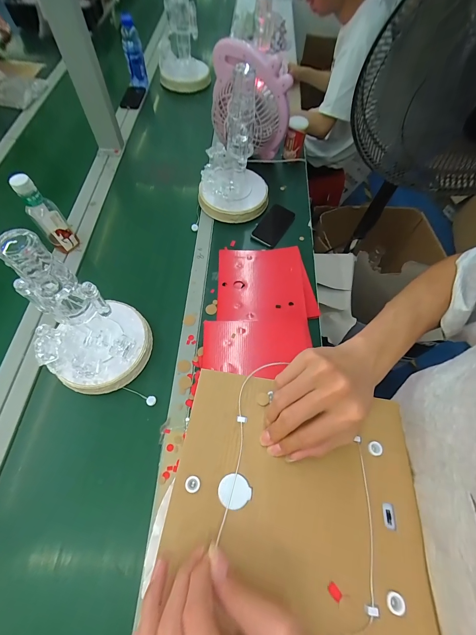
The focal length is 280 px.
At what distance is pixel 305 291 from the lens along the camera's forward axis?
29.88 inches

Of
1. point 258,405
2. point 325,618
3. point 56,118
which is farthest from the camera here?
point 56,118

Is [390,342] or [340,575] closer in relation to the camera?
[340,575]

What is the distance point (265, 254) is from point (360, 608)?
70.1 cm

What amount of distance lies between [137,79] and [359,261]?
121.5cm

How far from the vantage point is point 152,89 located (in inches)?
51.21

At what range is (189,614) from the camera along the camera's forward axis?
0.163 metres

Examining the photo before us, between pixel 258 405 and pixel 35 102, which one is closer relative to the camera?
pixel 258 405

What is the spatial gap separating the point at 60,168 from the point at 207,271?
891mm

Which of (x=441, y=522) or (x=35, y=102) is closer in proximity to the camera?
(x=441, y=522)

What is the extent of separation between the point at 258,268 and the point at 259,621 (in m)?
0.684

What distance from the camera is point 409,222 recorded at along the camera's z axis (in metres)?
1.288

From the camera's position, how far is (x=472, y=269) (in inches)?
12.17

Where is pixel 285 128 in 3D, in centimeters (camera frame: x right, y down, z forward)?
(15.0, -59.5, 89.7)

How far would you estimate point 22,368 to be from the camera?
0.628 m

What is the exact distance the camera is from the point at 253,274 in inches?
30.29

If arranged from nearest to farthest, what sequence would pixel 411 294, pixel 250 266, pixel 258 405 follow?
pixel 258 405, pixel 411 294, pixel 250 266

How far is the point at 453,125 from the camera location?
0.479 meters

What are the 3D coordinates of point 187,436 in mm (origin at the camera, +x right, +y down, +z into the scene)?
(-49, 115, 275)

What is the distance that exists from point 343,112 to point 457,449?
1.152 m

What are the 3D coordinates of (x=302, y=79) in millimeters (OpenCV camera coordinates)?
(290, -1075, 1285)

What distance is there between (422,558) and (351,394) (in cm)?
15.0

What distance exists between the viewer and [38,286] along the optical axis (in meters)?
0.432
